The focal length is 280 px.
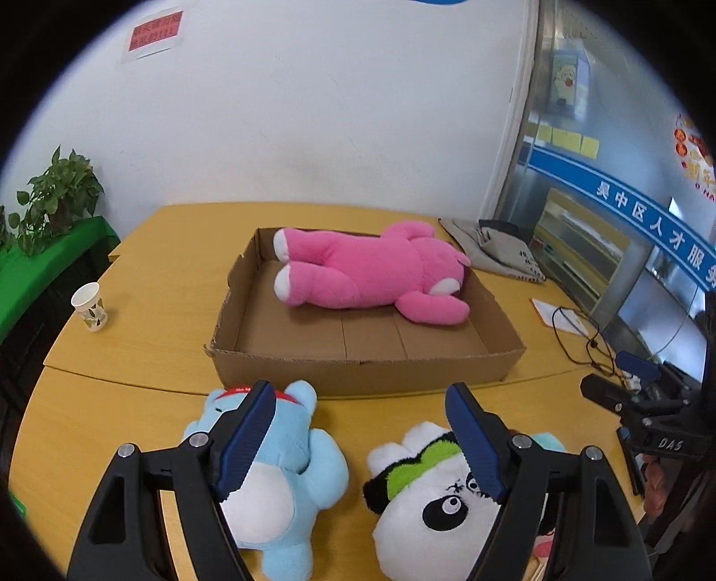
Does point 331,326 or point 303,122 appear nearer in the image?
point 331,326

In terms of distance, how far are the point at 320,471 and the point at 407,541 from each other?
0.102 metres

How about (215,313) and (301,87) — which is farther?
(301,87)

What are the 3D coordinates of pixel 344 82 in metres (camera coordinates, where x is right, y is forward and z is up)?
(-0.048, 0.659, 0.711)

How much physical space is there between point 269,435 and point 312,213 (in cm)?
75.4

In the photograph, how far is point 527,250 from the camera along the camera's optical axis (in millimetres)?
812

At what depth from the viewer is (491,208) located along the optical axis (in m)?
1.017

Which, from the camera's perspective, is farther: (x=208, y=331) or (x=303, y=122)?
(x=303, y=122)

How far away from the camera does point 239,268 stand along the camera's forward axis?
0.409m

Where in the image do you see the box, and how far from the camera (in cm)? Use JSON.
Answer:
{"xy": [367, 371], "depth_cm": 31.4}

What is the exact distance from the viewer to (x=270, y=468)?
19.2 centimetres

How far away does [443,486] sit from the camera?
187mm

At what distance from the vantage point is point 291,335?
415 mm

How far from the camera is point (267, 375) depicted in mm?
296

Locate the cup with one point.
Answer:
(90, 307)

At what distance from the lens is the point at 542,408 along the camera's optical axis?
0.368 metres

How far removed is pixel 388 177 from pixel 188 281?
736mm

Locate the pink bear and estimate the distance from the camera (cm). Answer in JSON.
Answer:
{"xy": [372, 273], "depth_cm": 45.0}

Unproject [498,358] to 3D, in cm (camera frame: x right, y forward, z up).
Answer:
(19.5, 35.0, -7.3)

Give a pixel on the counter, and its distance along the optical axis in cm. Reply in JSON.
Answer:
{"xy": [134, 349], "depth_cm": 33.1}

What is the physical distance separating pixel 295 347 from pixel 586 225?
93.4 cm
